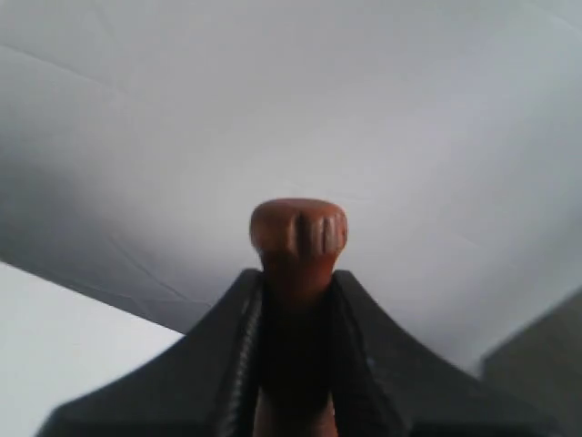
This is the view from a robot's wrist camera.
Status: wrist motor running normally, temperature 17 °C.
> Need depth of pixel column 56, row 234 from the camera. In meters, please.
0.514 m
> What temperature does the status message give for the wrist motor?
The wrist motor temperature is given as 17 °C.
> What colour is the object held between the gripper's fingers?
It is reddish brown.
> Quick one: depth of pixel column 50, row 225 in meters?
0.509 m
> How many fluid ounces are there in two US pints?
There are 32 US fluid ounces in two US pints.
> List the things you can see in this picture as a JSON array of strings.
["black gripper fingers", "reddish-brown object with a rounded end", "pale grey surface", "bright white area", "dark area in the lower right corner"]
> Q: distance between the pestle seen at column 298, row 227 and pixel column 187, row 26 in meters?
0.330 m
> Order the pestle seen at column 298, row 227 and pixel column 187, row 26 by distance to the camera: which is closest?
the pestle seen at column 298, row 227
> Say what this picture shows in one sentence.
Black gripper fingers hold a reddish-brown object with a rounded, wider end in front of a pale grey and white background.
